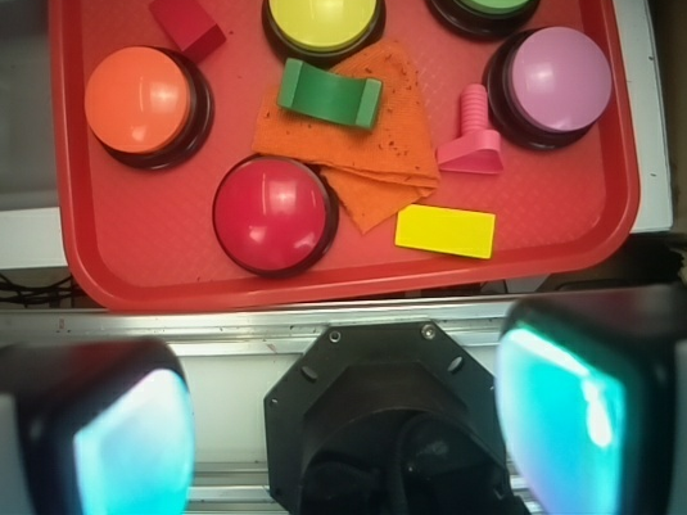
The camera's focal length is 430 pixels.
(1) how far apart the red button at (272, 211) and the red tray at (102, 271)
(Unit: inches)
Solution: 5.2 inches.
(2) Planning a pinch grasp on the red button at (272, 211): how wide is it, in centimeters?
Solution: 8.0 centimeters.
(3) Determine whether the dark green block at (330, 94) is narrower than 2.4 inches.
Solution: Yes.
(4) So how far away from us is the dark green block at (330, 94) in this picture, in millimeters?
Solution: 278 millimeters.
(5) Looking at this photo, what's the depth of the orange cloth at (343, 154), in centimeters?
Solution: 28.4 centimeters.
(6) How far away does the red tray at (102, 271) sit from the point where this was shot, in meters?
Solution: 0.288 meters.
